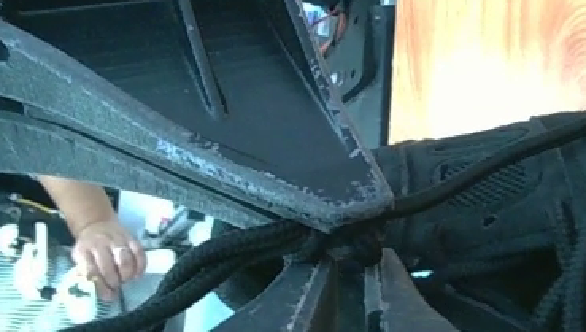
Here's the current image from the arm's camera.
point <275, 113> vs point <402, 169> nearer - point <275, 113>
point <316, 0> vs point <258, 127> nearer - point <258, 127>
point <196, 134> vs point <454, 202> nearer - point <196, 134>
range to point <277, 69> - 15 centimeters
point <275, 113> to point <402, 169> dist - 6 centimeters
